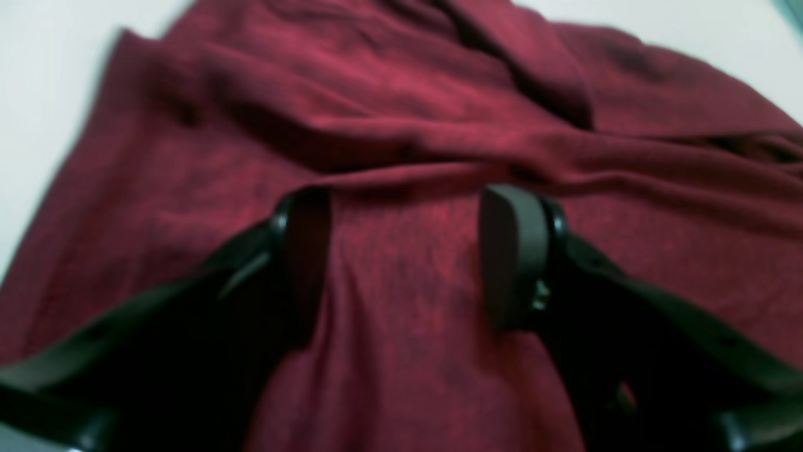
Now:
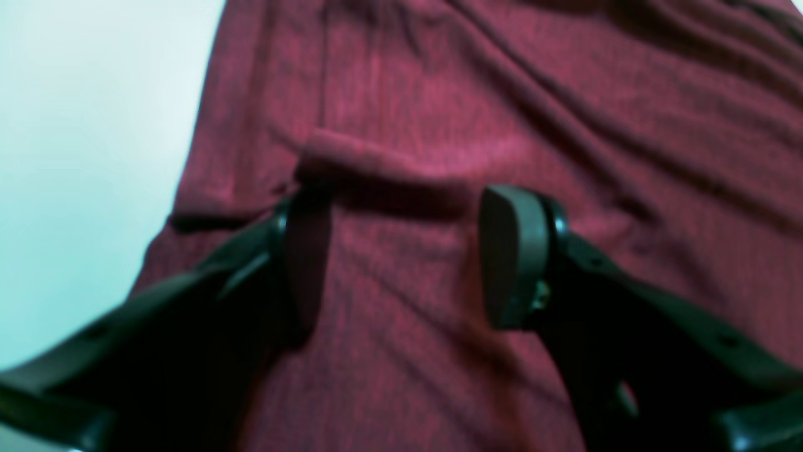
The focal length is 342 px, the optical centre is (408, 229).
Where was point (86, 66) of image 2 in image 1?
out of view
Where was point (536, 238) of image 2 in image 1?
moved
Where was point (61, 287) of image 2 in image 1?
out of view
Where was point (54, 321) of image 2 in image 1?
out of view
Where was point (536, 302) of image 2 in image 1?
on the gripper
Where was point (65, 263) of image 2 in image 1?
out of view
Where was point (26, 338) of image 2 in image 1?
out of view
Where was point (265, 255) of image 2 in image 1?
on the gripper
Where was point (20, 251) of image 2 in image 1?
out of view
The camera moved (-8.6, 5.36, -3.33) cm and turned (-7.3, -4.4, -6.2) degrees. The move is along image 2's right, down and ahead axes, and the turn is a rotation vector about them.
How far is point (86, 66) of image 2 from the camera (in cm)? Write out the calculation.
In image 1: out of view, so can't triangulate
Depth: about 11.9 cm
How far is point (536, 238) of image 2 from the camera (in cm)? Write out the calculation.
In image 1: it moved, so can't triangulate
Depth: about 7.9 cm
